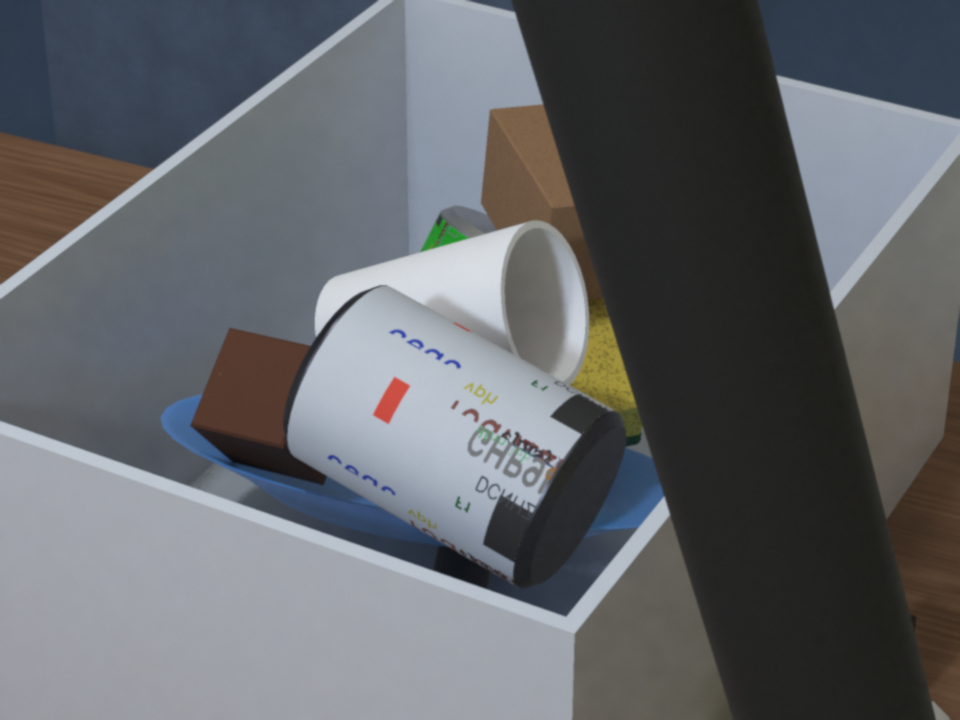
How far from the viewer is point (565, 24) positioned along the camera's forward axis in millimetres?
562

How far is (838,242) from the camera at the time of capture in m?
1.19

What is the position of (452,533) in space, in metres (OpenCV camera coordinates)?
(-0.010, 0.063, 0.921)

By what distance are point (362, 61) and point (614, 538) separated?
0.865 ft

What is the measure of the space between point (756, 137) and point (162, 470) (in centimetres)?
62.0

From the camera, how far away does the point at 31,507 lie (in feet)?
3.10

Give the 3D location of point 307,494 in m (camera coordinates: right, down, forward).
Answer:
(-0.067, 0.052, 0.978)

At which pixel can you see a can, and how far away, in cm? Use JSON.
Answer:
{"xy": [453, 434], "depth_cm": 90.9}

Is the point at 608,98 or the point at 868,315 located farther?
the point at 868,315

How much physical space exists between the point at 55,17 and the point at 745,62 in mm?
2186

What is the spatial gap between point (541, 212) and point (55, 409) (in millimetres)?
222

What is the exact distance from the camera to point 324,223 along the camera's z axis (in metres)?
1.23

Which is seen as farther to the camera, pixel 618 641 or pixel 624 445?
pixel 624 445

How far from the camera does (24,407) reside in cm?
104.5

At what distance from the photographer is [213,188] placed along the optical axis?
1131 millimetres

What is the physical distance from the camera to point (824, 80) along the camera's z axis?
3.25 metres

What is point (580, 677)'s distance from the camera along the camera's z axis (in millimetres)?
854

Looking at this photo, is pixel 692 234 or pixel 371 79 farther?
pixel 371 79
